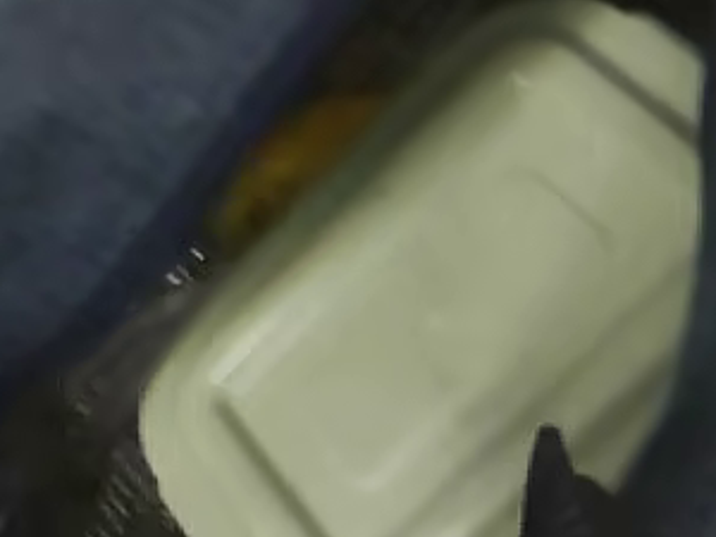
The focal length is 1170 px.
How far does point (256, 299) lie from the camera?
23.4cm

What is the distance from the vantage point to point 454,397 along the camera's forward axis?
214 mm

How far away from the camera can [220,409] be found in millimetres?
232

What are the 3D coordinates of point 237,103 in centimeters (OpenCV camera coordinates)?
(-1.8, -2.5, 17.5)

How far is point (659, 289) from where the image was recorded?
206 millimetres

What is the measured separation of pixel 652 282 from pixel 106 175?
9.6 centimetres

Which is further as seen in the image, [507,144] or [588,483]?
[507,144]

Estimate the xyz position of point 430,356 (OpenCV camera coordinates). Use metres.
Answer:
(0.013, 0.016, 0.217)

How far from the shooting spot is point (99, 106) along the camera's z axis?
0.574 ft

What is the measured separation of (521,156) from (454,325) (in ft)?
0.11

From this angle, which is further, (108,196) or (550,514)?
(108,196)

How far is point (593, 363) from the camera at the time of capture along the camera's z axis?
20.7 cm

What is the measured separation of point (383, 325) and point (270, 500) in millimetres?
40

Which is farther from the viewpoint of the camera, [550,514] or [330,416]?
[330,416]

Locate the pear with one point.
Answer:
[301, 144]

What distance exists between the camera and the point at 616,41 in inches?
8.62

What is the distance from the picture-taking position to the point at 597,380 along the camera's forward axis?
0.21 m

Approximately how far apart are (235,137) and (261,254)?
63mm
